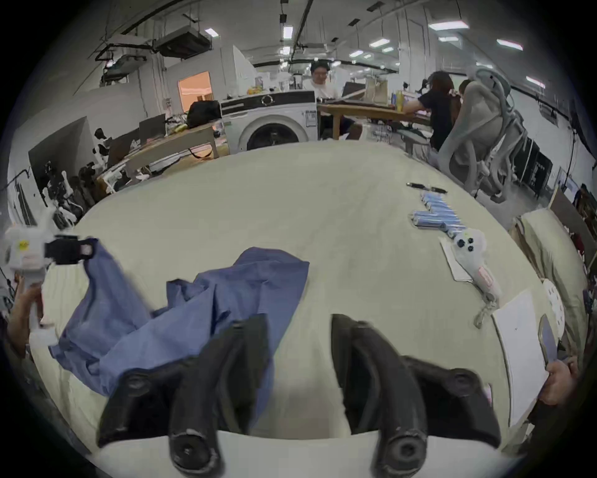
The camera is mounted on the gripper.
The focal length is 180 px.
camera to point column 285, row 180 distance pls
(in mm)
444 millimeters
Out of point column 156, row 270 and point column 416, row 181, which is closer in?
point column 156, row 270
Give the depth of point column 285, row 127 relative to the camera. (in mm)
946 millimeters
